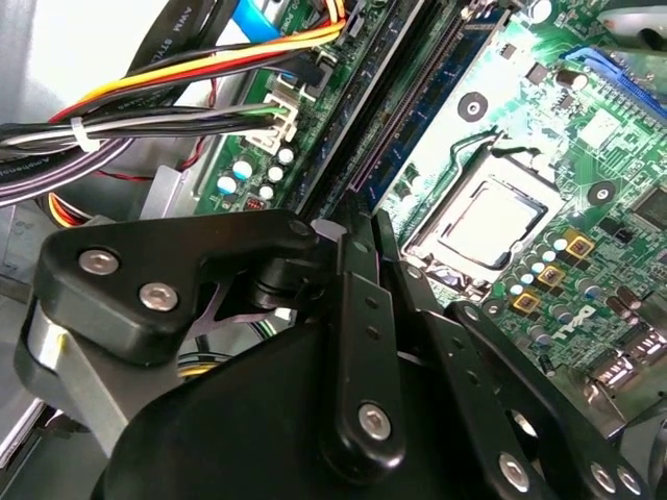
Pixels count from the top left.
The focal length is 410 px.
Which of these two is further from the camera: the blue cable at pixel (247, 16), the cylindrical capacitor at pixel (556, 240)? the cylindrical capacitor
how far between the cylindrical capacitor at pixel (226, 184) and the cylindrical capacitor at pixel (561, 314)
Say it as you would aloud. eighteen centimetres
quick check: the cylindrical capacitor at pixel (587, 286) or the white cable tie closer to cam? the white cable tie
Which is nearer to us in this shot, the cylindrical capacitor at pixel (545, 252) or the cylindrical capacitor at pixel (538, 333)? the cylindrical capacitor at pixel (545, 252)
